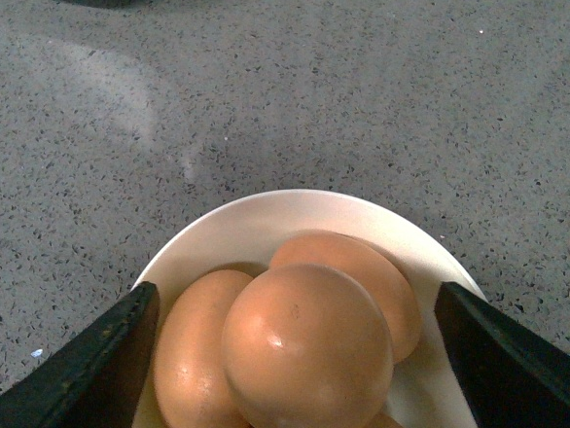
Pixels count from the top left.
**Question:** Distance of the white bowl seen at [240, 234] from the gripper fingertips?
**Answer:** Distance is 4.1cm.

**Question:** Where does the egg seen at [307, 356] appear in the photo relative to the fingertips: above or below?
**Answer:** In the photo, the egg seen at [307, 356] is below the fingertips.

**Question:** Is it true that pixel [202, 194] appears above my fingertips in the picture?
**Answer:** Yes.

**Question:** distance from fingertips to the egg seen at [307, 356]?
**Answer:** 2.5cm in a straight line.

